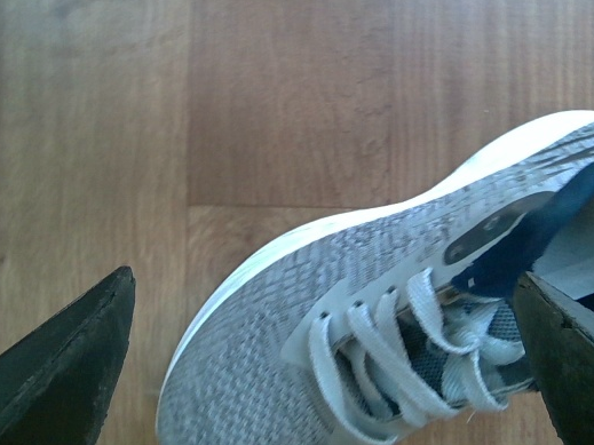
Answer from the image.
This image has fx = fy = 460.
what move, relative to the hand itself, reaches the sneaker @ [364, 327]
Use cm. A rough figure will do. Say it as you would aloud. right: two centimetres, then down: five centimetres, then forward: three centimetres
